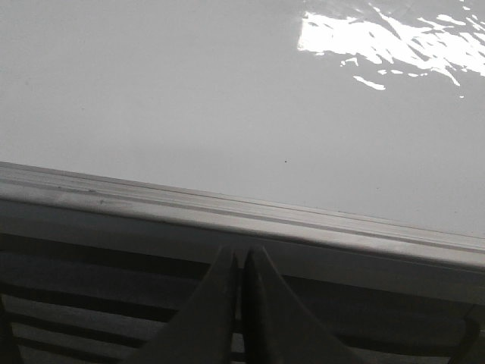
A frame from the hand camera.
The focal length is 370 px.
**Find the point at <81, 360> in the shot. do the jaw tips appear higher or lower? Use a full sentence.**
In the shot, the jaw tips appear higher than the point at <81, 360>.

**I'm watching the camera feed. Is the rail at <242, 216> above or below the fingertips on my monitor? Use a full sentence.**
The rail at <242, 216> appears above the fingertips in the picture.

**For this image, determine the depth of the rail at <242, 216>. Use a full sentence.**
In this image, the depth of the rail at <242, 216> is roughly 20.4 centimetres.

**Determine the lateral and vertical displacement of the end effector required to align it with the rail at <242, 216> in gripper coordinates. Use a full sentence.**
The sideways and vertical offset from the gripper's axis to the rail at <242, 216> is 0.1 centimetres right and 2.5 centimetres down.

